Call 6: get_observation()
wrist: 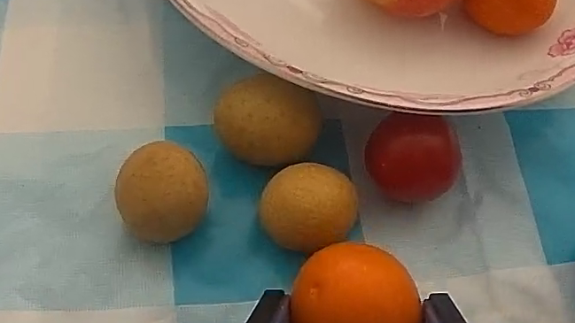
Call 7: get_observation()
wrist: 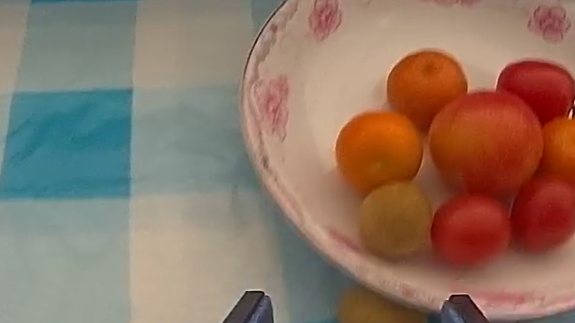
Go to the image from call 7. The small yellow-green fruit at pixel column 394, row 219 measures 0.026 meters across.
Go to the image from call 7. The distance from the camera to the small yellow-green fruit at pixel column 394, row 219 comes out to 0.229 meters.
